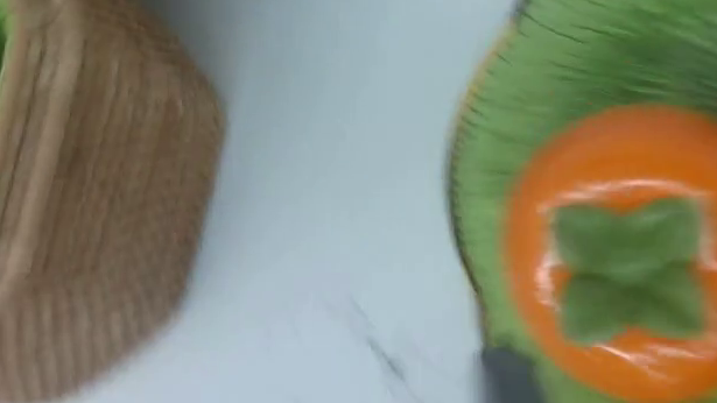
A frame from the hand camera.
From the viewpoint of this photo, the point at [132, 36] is 35.7 centimeters away.
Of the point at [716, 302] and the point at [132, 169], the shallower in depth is the point at [716, 302].
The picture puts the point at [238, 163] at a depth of 42.1 centimeters.
